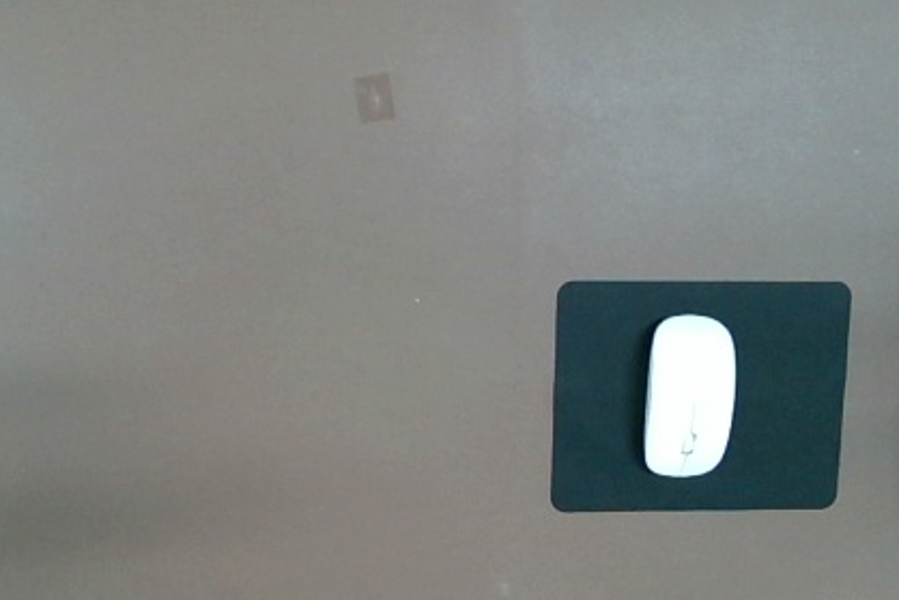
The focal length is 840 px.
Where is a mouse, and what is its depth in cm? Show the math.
Pixel: (689, 401)
Endpoints: (686, 475), (694, 314)
Apparent size = √((694 − 686)² + (475 − 314)²) = 161 px
Physical size ≈ 11.2 cm
Depth = focal length × physical size ÷ apparent size = 840 × 11.2 ÷ 161 = 58.4 cm
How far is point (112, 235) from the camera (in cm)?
55.2
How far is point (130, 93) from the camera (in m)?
0.541
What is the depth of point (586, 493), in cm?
58.7
